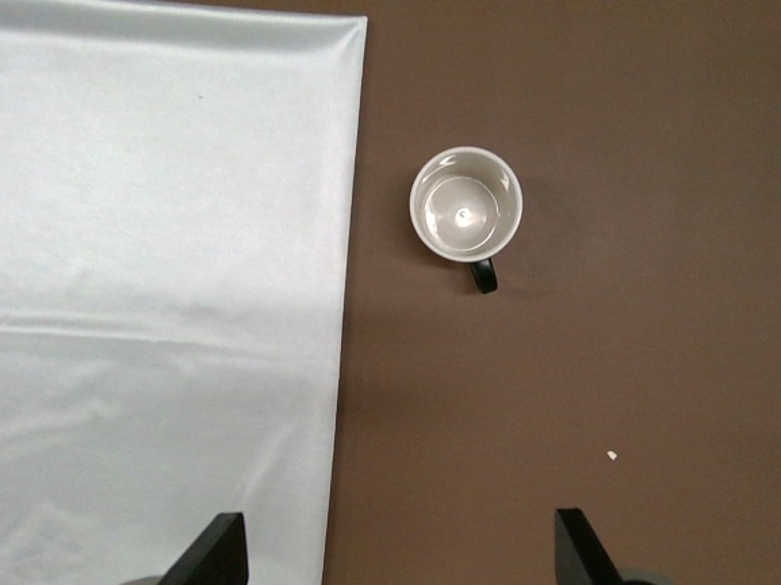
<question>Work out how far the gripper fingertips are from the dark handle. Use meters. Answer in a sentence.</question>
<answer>The dark handle is located 0.358m from the end effector's fingertips.</answer>
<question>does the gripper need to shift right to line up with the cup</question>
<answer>Yes</answer>
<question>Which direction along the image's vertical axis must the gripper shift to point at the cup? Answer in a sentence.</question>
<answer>Pointing the TCP at the cup means moving it in the image up.</answer>
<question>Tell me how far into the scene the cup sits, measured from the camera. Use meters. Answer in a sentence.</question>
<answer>The camera's distance to the cup comes out to 0.513m.</answer>
